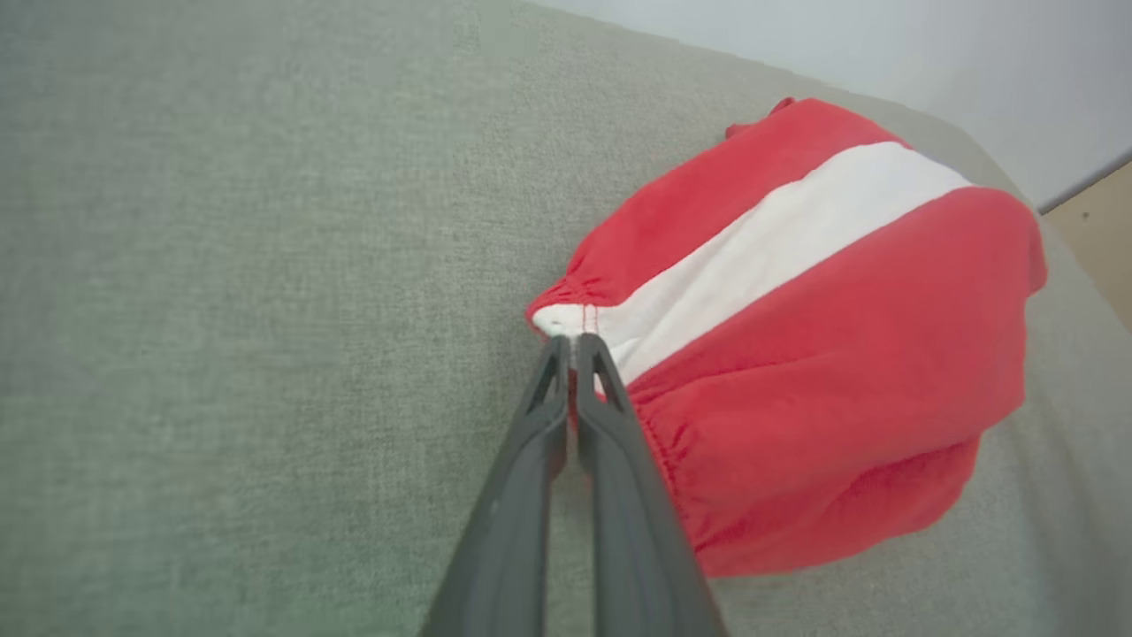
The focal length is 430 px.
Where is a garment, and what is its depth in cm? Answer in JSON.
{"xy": [799, 286], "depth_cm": 13.9}
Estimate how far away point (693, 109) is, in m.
0.259
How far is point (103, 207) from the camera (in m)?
0.121
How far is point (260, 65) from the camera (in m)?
0.166
